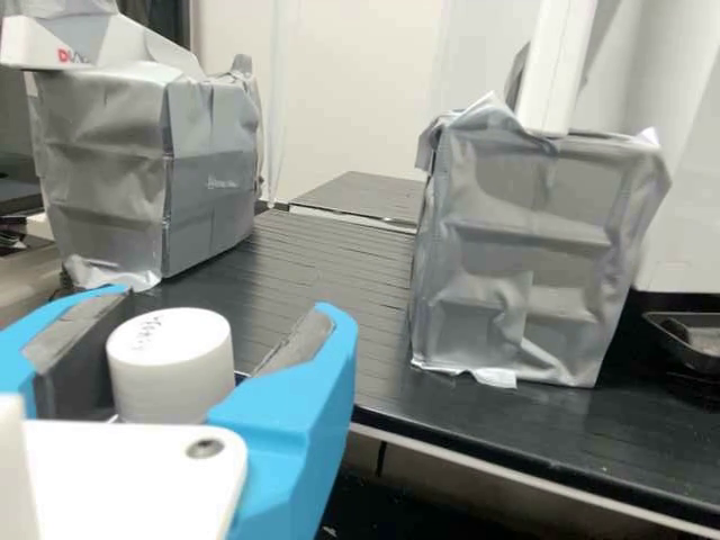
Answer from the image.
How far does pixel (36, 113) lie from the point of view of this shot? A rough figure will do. 29 cm
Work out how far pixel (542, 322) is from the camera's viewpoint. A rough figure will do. 22 cm
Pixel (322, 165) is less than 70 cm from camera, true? no
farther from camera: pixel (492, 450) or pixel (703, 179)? pixel (703, 179)
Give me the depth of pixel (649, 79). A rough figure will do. 24 cm
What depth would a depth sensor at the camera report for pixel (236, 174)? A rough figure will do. 34 cm
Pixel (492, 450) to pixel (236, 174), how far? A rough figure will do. 24 cm
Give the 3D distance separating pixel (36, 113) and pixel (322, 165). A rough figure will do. 84 cm
